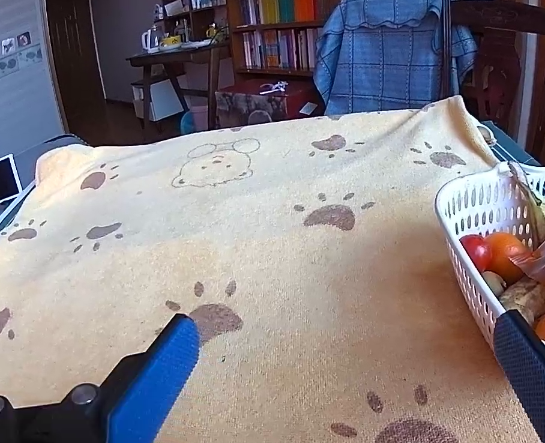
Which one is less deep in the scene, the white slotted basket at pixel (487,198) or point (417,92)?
the white slotted basket at pixel (487,198)

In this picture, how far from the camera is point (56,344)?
about 25.6 cm

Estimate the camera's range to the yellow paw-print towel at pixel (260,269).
about 29.6 cm

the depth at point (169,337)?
about 10.1 cm

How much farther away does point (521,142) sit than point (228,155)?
about 78.2 cm

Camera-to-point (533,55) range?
about 108.7 cm

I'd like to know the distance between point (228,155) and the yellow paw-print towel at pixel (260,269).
about 21.8 cm

